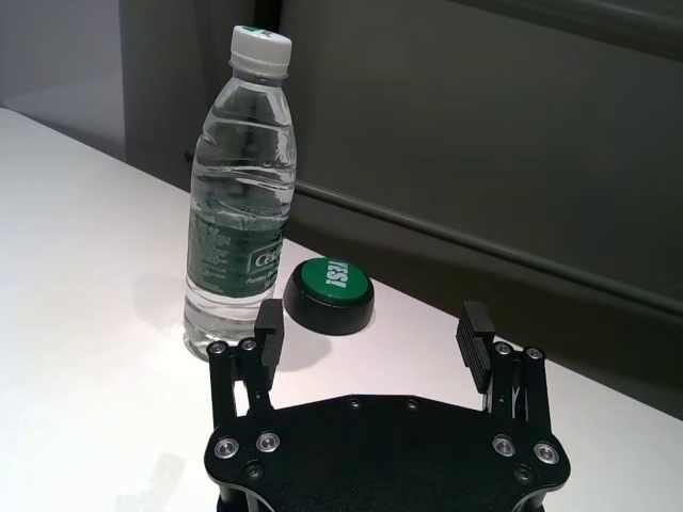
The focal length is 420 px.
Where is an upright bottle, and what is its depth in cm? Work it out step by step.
Position in the image: (239, 197)
Opposite edges: (190, 189), (292, 201)
Size in pixels = √((292 - 190)² + (201 - 189)²) = 103 px
Actual size ≈ 6.2 cm
Depth = focal length × actual size / size in pixels = 420 × 6.2 / 103 = 25.3 cm
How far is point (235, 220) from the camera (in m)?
0.254
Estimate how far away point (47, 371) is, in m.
0.272
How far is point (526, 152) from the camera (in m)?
0.759
